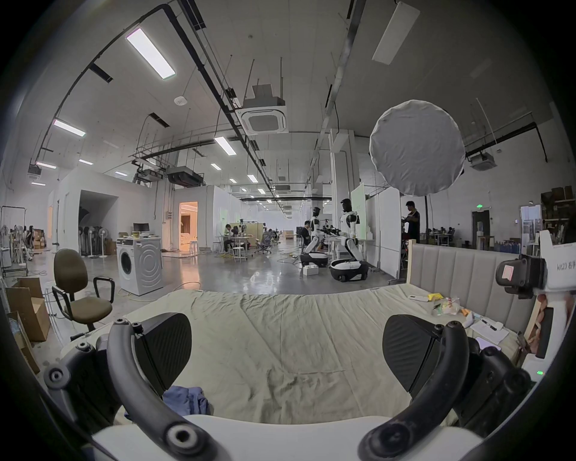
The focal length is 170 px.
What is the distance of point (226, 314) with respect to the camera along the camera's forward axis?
2.828 feet

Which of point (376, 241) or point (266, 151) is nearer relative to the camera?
point (376, 241)

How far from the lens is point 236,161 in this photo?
771.3 cm

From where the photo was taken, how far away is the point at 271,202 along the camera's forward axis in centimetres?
821.1

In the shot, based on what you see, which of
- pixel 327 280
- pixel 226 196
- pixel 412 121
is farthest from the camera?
pixel 226 196

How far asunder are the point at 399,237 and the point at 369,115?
488.6 cm

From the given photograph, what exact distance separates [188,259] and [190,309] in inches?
214.90

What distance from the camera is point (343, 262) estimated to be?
3.225 m

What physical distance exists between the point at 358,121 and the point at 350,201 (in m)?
4.385

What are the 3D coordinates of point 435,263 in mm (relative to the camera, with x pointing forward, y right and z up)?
(914, 1052, -230)

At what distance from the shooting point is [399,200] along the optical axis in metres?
2.577

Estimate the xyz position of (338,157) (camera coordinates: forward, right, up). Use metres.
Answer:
(6.364, 2.036, 3.008)

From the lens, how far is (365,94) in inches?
149.15

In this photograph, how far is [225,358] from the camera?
496 millimetres

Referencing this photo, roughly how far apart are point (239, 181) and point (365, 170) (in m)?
6.289

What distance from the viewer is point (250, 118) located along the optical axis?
9.940 feet

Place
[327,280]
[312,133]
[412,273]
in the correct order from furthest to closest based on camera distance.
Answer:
1. [312,133]
2. [327,280]
3. [412,273]

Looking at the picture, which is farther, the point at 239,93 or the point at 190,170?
the point at 190,170

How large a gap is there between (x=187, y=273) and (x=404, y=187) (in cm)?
447.7

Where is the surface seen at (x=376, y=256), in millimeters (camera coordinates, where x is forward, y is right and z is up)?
(3714, 2104, -603)

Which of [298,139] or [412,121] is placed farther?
[298,139]

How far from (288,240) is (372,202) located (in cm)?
450.3

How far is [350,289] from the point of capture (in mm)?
2599
